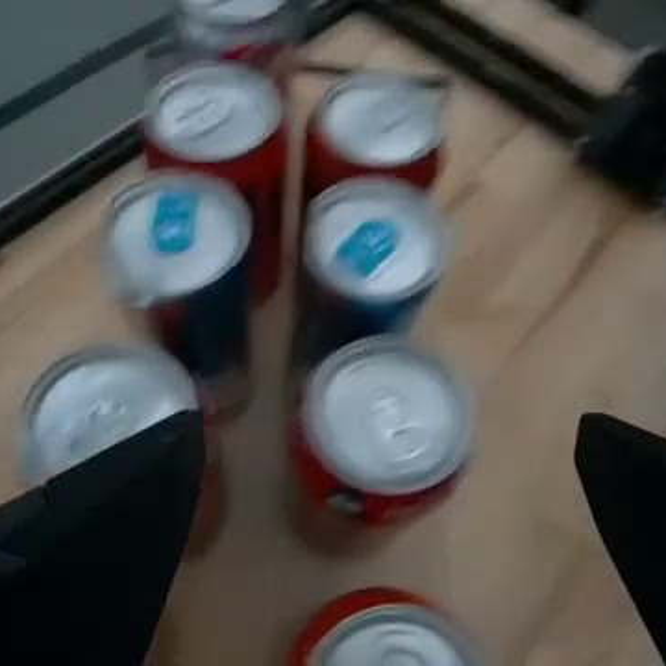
Sweeping your gaze up the frame from its lower edge, which would you notice first, the blue canned beverage at (178, 215) or the silver-and-red can at (380, 441)?
1) the silver-and-red can 2) the blue canned beverage
Answer: 1
Is the blue canned beverage at (178, 215) most distant from the left or right edge of the photo?
1) right 2) left
Answer: 1
Treating the image as a 2D array with row 0 at the bottom, is the silver-and-red can at (380, 441) in a lower-numbered row than the red soda can at (376, 123)?
1) yes 2) no
Answer: 1
If the gripper were lined up over the blue canned beverage at (178, 215) but meant to reach the silver-and-red can at (380, 441), which way should it shift in the image, right or left?
1) right 2) left
Answer: 1
